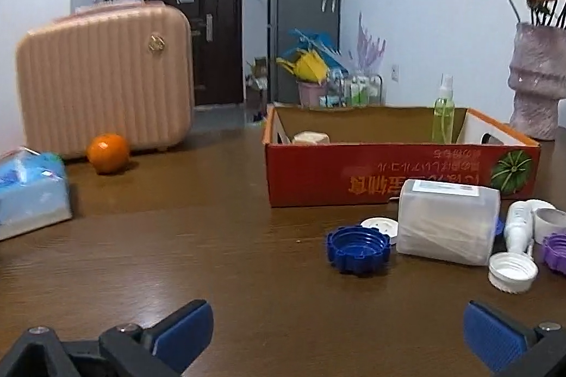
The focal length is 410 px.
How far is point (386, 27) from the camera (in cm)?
214.5
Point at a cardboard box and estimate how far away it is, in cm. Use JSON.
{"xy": [382, 145], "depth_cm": 42.5}
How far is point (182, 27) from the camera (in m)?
0.56
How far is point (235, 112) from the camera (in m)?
4.33
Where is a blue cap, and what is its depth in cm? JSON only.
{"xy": [355, 249], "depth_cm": 33.9}
